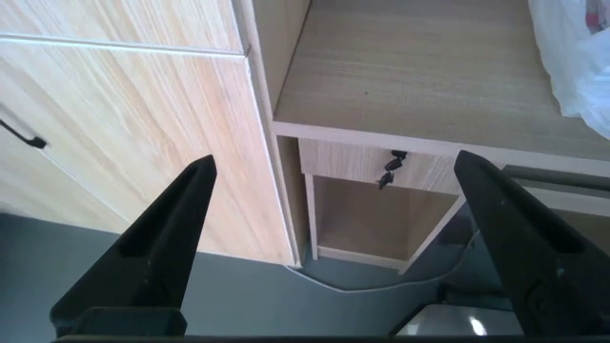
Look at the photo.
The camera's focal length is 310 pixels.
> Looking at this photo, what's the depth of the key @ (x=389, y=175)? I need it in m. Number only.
0.431
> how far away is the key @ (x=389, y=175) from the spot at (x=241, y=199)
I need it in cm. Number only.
28.0
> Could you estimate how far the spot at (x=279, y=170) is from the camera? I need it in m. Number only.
0.497
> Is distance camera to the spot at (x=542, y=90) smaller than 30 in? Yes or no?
Yes
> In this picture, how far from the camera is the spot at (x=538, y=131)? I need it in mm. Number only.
376
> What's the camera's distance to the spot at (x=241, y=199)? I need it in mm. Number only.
578
